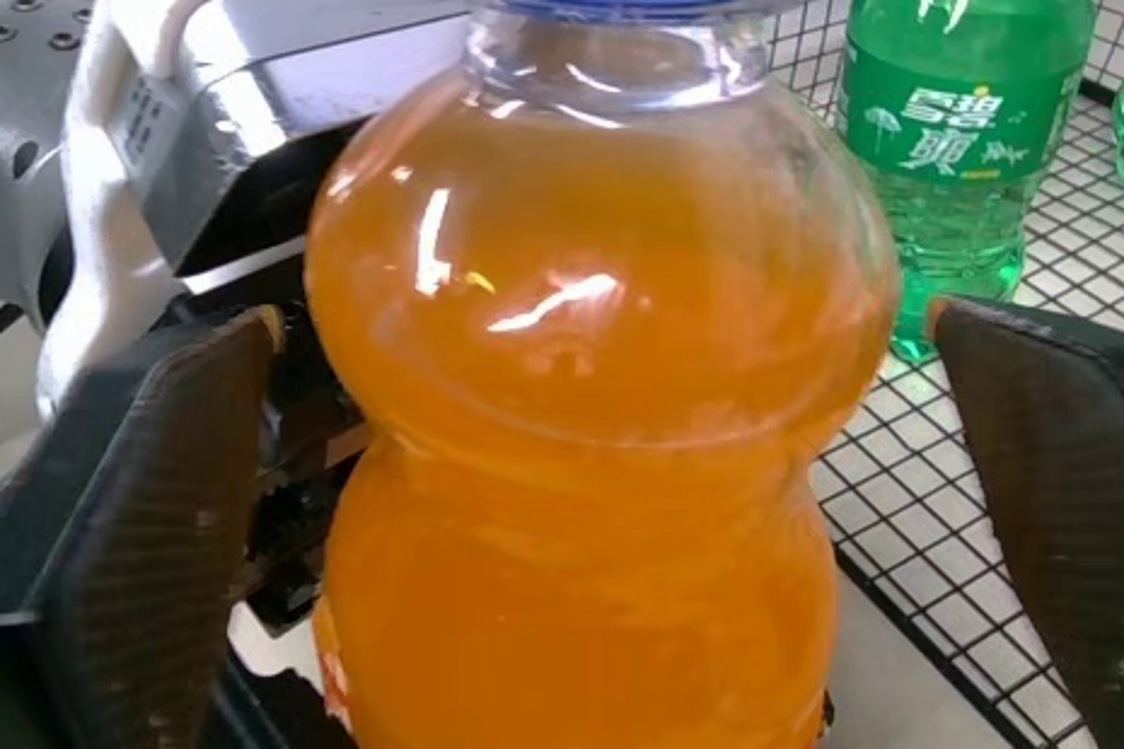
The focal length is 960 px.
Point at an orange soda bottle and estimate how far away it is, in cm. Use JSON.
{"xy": [603, 271], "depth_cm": 7.7}
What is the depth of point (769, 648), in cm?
10.0
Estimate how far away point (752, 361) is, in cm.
7.9
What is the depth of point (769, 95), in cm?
8.4
